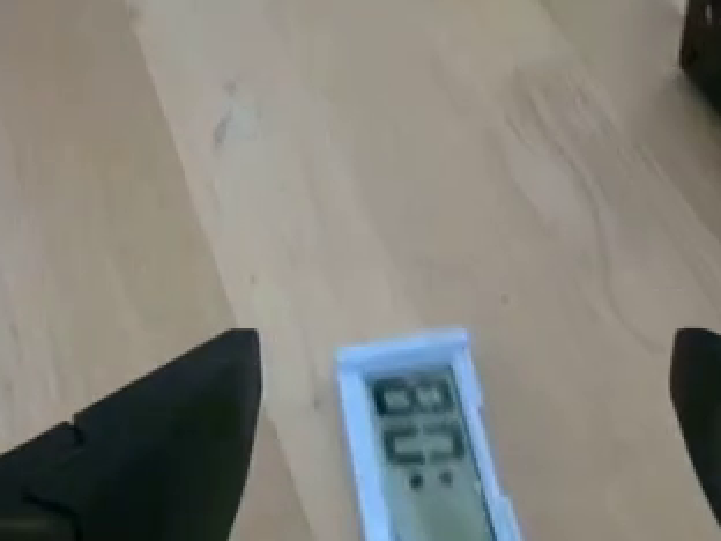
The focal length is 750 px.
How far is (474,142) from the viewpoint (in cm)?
24.0

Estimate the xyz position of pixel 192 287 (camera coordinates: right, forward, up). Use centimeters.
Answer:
(-4.7, 21.4, -0.5)

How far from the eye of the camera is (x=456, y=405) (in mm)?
185

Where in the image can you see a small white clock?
[430,477]

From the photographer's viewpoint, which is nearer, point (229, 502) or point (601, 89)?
point (229, 502)

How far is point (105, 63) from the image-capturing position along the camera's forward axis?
0.253 metres

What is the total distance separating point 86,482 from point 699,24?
0.752 ft

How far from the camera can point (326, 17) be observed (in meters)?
0.265

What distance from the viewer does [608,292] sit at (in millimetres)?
215

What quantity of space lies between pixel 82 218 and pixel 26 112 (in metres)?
0.047

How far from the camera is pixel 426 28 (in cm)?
26.4

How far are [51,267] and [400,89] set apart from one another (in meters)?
0.123

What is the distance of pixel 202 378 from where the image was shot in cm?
8.9

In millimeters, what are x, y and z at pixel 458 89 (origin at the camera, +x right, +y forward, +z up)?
(34, 251, 62)

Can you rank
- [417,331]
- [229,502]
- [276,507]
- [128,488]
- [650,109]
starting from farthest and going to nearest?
1. [650,109]
2. [417,331]
3. [276,507]
4. [229,502]
5. [128,488]

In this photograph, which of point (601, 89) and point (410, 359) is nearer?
point (410, 359)

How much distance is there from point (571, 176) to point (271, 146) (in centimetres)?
9.6

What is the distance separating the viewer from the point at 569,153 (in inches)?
9.41
